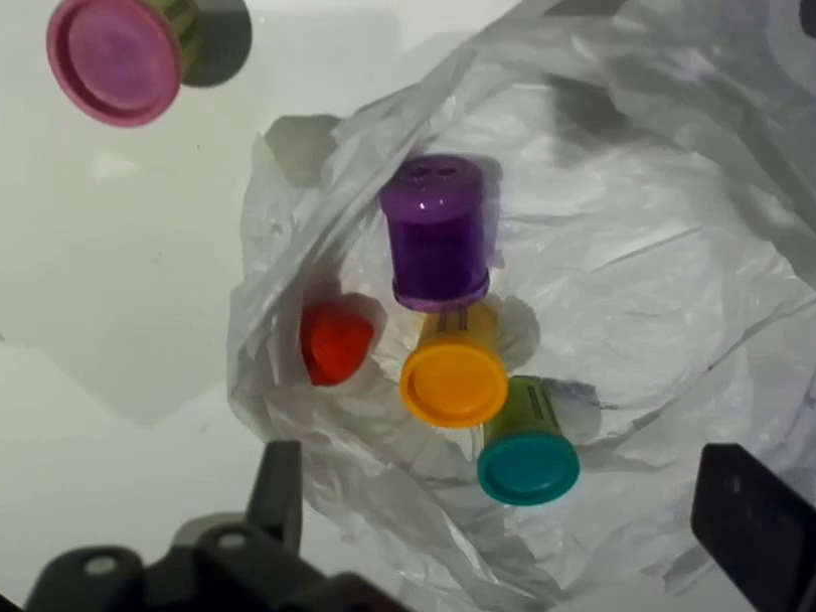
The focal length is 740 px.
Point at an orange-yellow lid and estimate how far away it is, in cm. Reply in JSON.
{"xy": [455, 373], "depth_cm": 34.7}
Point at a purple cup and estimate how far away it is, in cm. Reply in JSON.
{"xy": [433, 194], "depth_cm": 30.2}
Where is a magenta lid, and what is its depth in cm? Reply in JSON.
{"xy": [111, 38], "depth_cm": 27.4}
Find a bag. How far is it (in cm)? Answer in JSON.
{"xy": [696, 243], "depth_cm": 33.7}
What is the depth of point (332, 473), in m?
0.366
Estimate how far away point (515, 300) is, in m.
0.371
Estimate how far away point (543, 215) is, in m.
0.342
